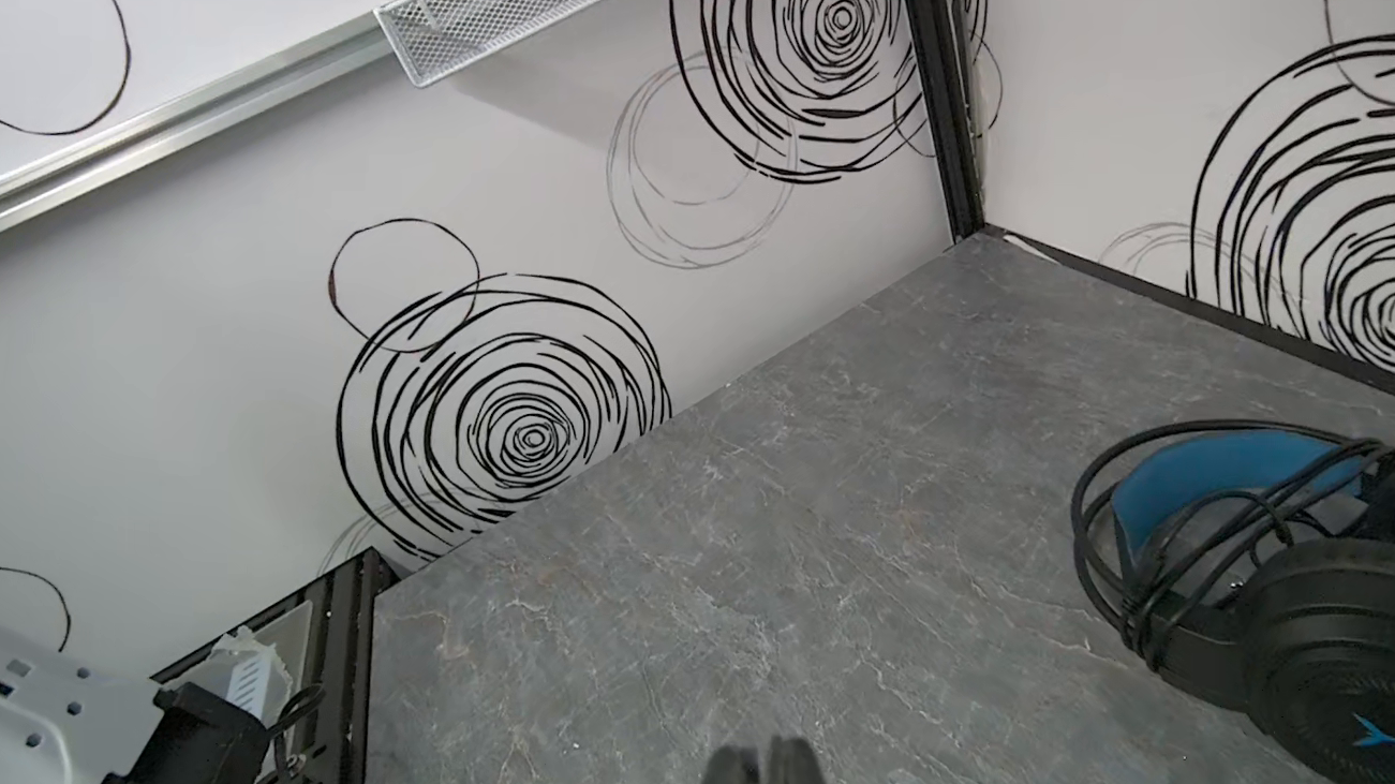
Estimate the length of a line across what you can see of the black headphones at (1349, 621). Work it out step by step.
Actual span ≈ 16.5 cm
Endpoints: (1324, 774), (1379, 441)
Span in the image = sqrt((1379 - 1324)^2 + (774 - 441)^2) = 338 px
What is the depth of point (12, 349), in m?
0.552
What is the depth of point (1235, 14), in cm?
50.4
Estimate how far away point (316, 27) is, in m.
0.553
